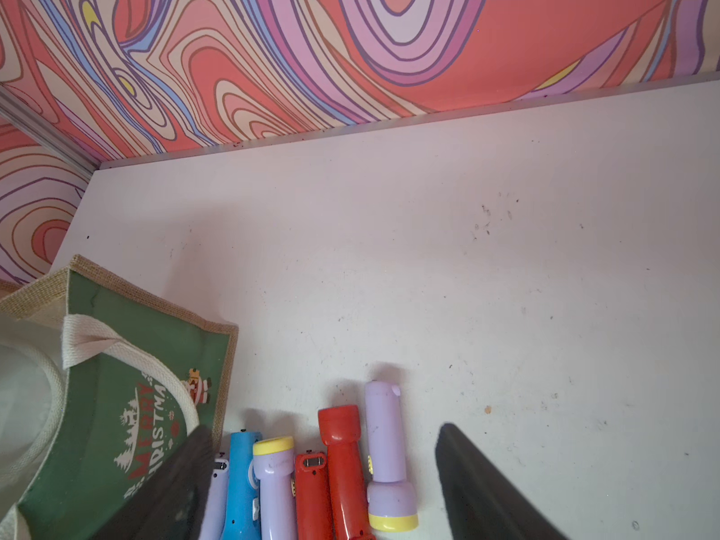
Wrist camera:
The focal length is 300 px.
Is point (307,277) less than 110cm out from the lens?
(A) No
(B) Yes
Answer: B
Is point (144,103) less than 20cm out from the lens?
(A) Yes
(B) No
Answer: B
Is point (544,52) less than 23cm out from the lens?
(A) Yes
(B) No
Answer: B
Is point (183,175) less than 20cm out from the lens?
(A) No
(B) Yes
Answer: A
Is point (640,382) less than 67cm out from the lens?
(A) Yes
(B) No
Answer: A
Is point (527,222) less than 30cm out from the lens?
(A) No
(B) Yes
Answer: A
